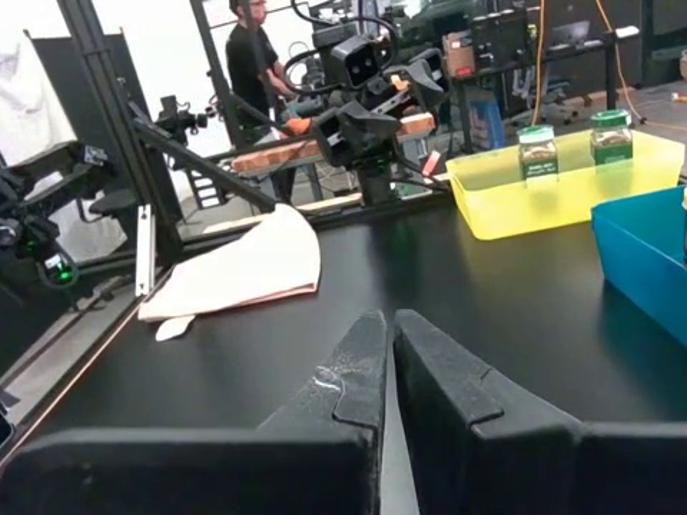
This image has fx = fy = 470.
Input: Now find how far the point at <32, 335> is from the point at <275, 332>. In inches, please.
Output: 114.3 inches
Input: Depth-wise, the point at <32, 335> or the point at <334, 225>: which comes first?
Output: the point at <334, 225>
Input: Please verify whether the lens is less than 200 inches from the point at <120, 225>.
Output: yes
Input: From this vantage point, how far off is the point at <275, 332>? In inches, please.
Output: 19.2 inches
Input: Is the separation between the point at <327, 412> and the camera under 5 inches?
Output: yes
Input: If I'm looking through this camera, how far away is the point at <225, 185>? In inches, please.
Output: 31.2 inches
Input: What's the distance to the point at <324, 309> from the camera position? In inches, please.
Output: 20.1 inches
